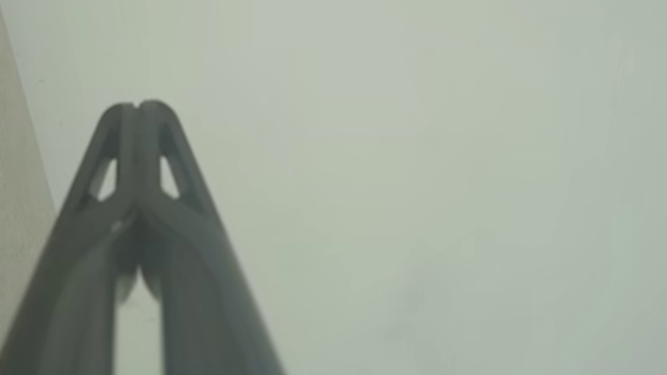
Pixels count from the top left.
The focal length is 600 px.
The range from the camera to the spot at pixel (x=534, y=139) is 31.9 inches.
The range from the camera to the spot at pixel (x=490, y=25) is 27.4 inches.
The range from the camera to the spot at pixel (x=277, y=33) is 25.9 inches.
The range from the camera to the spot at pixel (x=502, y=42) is 28.0 inches.
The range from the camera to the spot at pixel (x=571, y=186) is 34.0 inches.
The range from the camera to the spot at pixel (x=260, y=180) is 31.8 inches.
